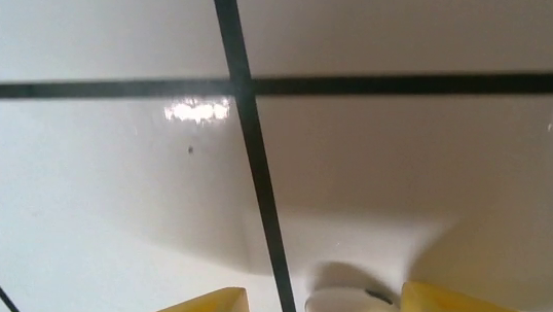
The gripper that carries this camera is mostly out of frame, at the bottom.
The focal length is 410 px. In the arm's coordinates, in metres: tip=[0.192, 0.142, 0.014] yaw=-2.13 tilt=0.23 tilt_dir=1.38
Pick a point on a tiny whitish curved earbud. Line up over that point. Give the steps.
Tiny whitish curved earbud: at (339, 309)
Where the gripper would land: (327, 290)
Offset right in the image ≈ 0.003 m
Offset up in the image ≈ -0.003 m
Image right, in the arm's axes = (cos(yaw), sin(yaw)) = (cos(-2.13), sin(-2.13)) = (-0.531, -0.848)
Image up, in the arm's axes = (-sin(yaw), cos(yaw)) = (0.848, -0.531)
Move = offset right * image right + offset up * image up = 0.003 * (-0.531, -0.848) + (-0.003) * (0.848, -0.531) = (-0.004, -0.001) m
New position = tip + move = (0.192, 0.142) + (-0.004, -0.001) = (0.188, 0.141) m
Length of the move = sqrt((-0.004)^2 + (-0.001)^2) = 0.004 m
Lined up before moving (within 0.02 m)? 0.004 < 0.02, so yes
